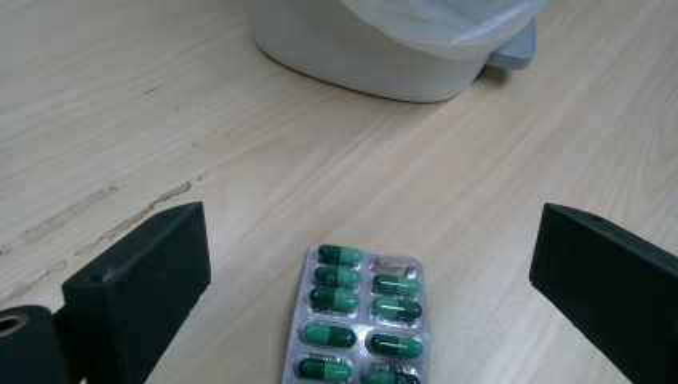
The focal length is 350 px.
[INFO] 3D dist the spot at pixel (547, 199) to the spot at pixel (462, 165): 5.4 cm
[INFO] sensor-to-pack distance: 14.9 cm
